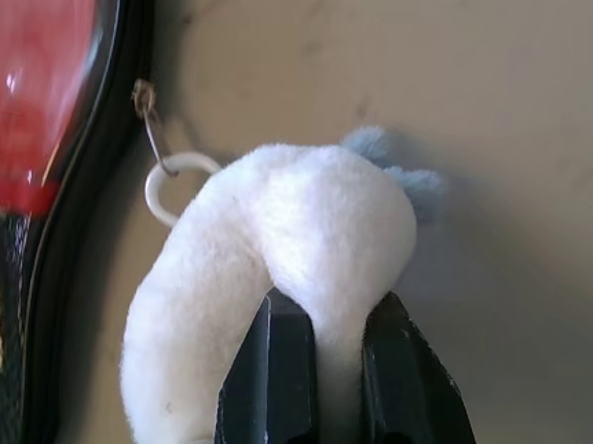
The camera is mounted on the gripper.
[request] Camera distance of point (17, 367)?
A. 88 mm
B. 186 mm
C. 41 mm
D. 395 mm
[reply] B
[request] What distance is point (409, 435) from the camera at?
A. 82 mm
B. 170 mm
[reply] A
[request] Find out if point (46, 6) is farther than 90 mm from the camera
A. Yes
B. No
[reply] A
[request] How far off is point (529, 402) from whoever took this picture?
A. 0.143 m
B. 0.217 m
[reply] A
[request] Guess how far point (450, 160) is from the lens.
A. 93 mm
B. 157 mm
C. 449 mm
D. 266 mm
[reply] B
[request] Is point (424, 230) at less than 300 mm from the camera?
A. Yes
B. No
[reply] A
